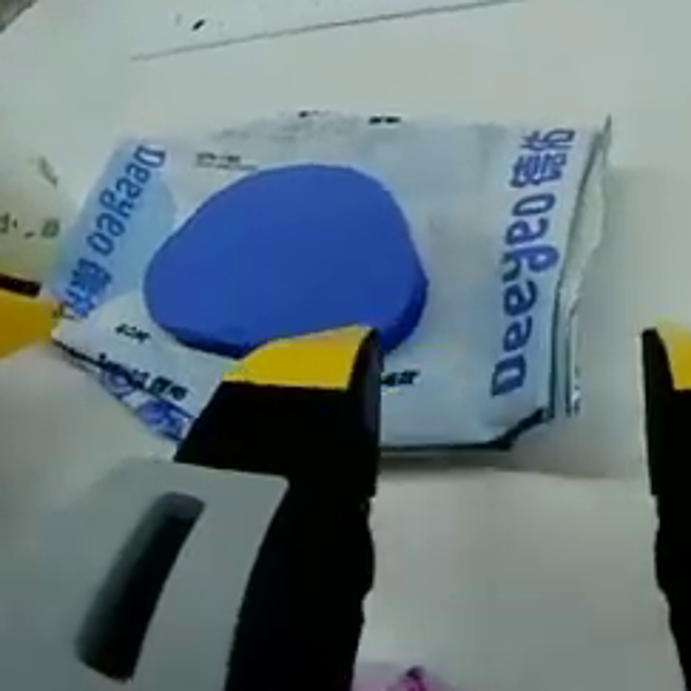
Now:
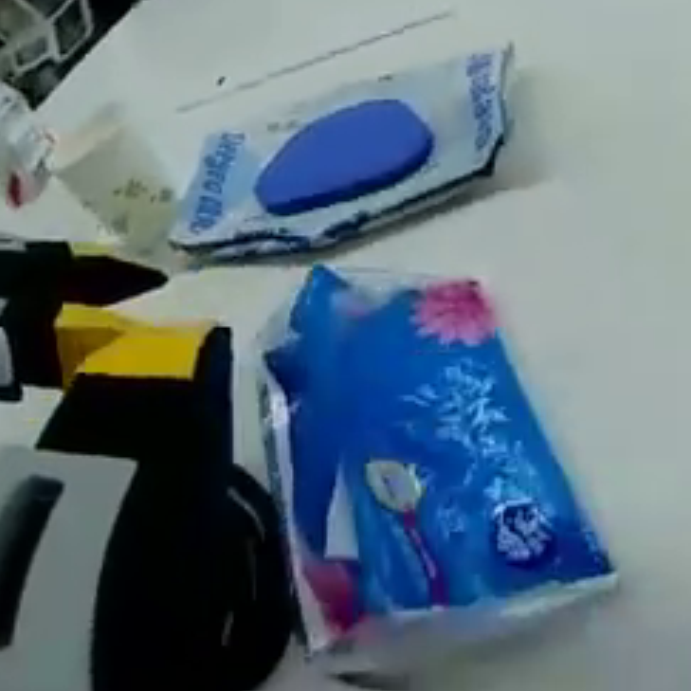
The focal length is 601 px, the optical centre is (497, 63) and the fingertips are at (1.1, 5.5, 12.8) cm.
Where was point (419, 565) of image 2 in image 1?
out of view
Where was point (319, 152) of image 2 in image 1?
[245, 241]
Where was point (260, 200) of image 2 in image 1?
[147, 303]
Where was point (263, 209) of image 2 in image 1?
[149, 319]
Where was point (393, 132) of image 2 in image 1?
[363, 249]
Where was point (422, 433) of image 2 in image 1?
out of view
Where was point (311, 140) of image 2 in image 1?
[238, 214]
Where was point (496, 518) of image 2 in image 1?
out of view
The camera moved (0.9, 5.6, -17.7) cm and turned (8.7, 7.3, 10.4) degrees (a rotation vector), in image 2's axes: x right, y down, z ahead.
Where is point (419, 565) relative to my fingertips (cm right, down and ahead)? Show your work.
In image 1: out of view, so can't triangulate
Depth ~ 11.7 cm
Right of the camera ~ -2.1 cm
Down from the camera ~ 13.4 cm
From the fingertips = (right, down, depth) - fingertips = (-2.1, 13.4, 11.7) - (1.1, 5.5, 12.8) = (-3.2, 7.9, -1.1) cm
Between the fingers? no
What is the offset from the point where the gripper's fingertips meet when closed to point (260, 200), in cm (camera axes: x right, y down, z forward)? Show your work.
In image 1: (147, 303)
Lens distortion: too large to triangulate
Depth ~ 32.4 cm
Right of the camera ~ -13.8 cm
Down from the camera ~ 8.0 cm
From the fingertips = (right, down, depth) - fingertips = (-13.8, 8.0, 32.4) - (1.1, 5.5, 12.8) = (-14.9, 2.5, 19.6) cm
Between the fingers? no
